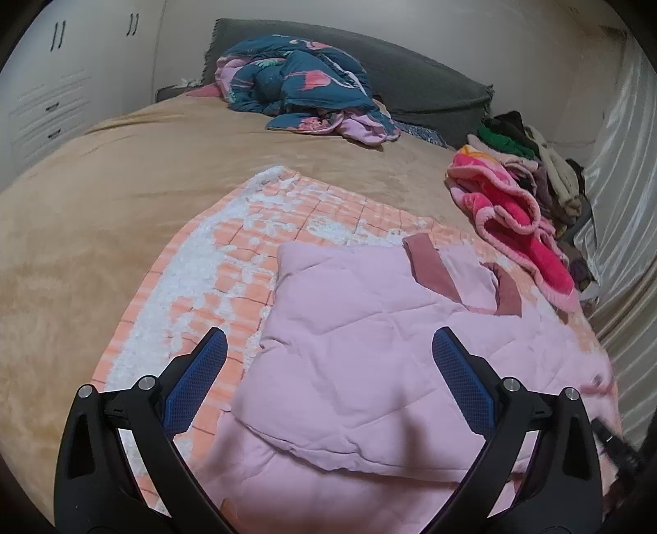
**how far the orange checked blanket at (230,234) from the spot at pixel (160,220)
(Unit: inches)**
Roughly 4.8 in.

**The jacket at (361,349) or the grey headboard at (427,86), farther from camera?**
Probably the grey headboard.

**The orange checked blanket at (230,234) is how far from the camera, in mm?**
I'd estimate 329 mm.

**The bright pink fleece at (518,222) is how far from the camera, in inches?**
20.2 in, roughly.

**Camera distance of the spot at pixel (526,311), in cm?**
Close to 33.4 cm.

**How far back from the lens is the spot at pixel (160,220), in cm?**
It's about 32.0 cm away.

